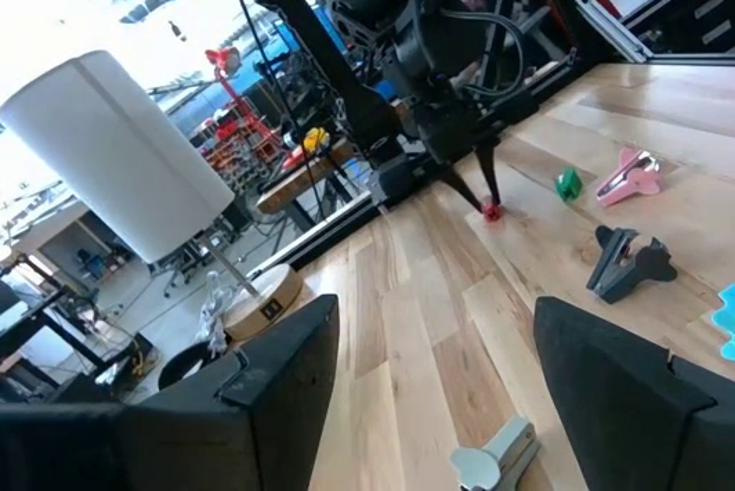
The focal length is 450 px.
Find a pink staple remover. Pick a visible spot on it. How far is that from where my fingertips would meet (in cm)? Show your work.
Where the fingertips would meet: at (442, 325), depth ≈ 11.0 cm
Pink staple remover: at (633, 180), depth ≈ 38.1 cm
Forward = object depth - fingertip depth = 38.1 - 11.0 = 27.1 cm
Right of the fingertips ≈ 18.9 cm
Down from the fingertips ≈ -7.6 cm
Straight-line distance = √(forward² + right² + down²) = √(27.1² + 18.9² + (-7.6)²) = 33.9 cm
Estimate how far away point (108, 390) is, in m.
3.37
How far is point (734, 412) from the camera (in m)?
0.06
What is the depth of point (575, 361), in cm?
8.8
